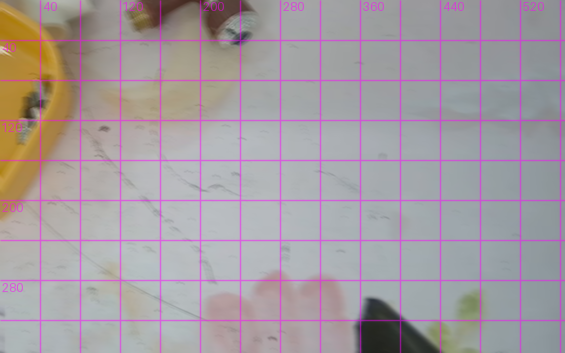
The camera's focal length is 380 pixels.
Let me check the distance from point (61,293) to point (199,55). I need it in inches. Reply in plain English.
The 3D distance between point (61,293) and point (199,55) comes to 8.1 inches.
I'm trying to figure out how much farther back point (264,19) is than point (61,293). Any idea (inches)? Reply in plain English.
Point (264,19) is farther from the camera than point (61,293) by 2.2 inches.
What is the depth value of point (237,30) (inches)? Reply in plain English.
Seen from the camera, point (237,30) lies at a depth of 11.3 inches.
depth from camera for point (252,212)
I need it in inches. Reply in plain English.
Along the camera's viewing axis, point (252,212) is 12.2 inches out.
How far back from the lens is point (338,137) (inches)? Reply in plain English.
The camera sees point (338,137) at a depth of 13.0 inches.
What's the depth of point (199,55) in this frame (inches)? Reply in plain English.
The camera's distance to point (199,55) comes out to 12.2 inches.
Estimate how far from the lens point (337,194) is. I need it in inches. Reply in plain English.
From the lens, point (337,194) is about 12.8 inches away.
